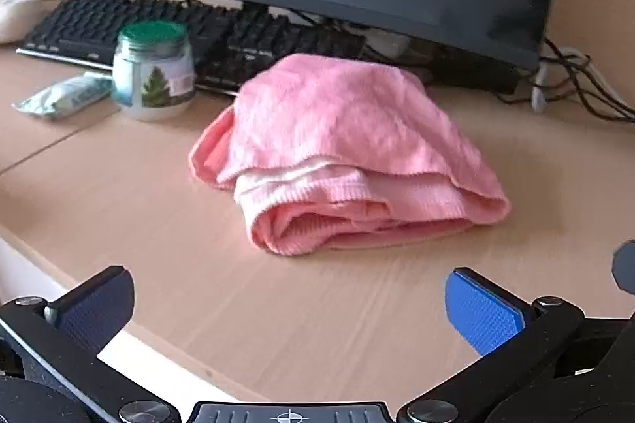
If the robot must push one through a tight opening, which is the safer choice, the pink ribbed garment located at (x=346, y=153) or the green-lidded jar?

the green-lidded jar

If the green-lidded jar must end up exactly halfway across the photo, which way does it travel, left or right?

right

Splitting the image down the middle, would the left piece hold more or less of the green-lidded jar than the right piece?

more

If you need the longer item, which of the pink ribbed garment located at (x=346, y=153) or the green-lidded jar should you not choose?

the green-lidded jar

